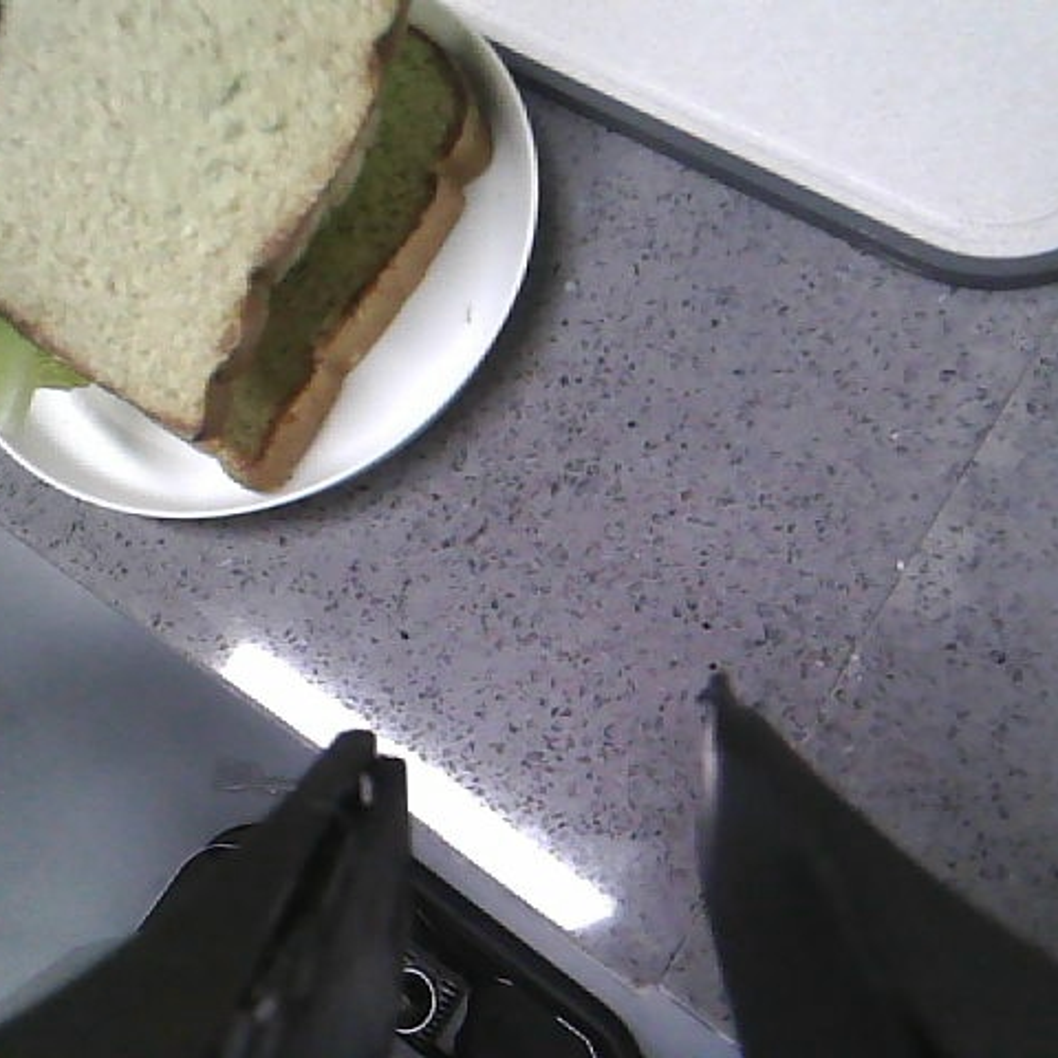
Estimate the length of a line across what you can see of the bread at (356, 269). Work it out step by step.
Physical span ≈ 13.5 cm
Edges: (246, 484), (459, 73)
Span in the image = √((459 − 246)² + (484 − 73)²) = 463 px
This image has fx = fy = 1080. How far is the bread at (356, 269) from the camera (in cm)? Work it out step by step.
Distance from the camera = focal length × physical span / span in the image = 1080 × 13.5 / 463 = 31.5 cm
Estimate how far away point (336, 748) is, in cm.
10.7
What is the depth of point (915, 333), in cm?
29.5
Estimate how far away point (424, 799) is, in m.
0.280
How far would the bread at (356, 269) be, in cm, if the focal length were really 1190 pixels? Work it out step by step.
Distance from the camera = focal length × physical span / span in the image = 1190 × 13.5 / 463 = 34.7 cm
